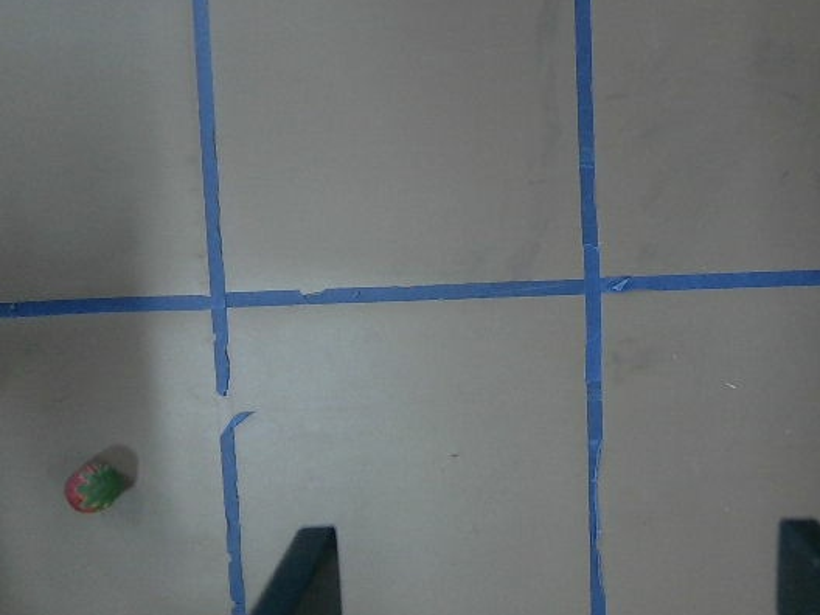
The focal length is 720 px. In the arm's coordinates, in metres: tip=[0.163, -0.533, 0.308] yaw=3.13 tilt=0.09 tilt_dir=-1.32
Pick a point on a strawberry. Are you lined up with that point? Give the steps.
Strawberry: pixel (95, 486)
Spot straight below the gripper: (535, 362)
Gap right in the image ≈ -0.287 m
Gap up in the image ≈ -0.074 m
Image right, in the arm's axes = (cos(yaw), sin(yaw)) = (cos(3.13), sin(3.13)) = (-1.000, 0.012)
Image up, in the arm's axes = (-sin(yaw), cos(yaw)) = (-0.012, -1.000)
Move = gap right × image right + gap up × image up = -0.287 × (-1.000, 0.012) + (-0.074) × (-0.012, -1.000) = (0.288, 0.071) m
New position = tip + move = (0.163, -0.533) + (0.288, 0.071) = (0.451, -0.462) m
Distance to move = √(0.288² + 0.071²) = 0.297 m
Lined up (within 0.02 m)? 0.297 ≥ 0.02, so no
